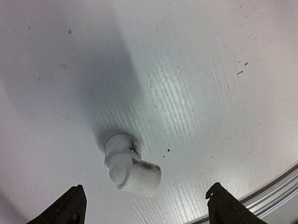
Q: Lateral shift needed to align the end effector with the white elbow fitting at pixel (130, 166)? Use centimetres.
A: 1.7 centimetres to the left
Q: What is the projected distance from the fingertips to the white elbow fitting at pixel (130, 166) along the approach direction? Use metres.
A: 0.049 metres
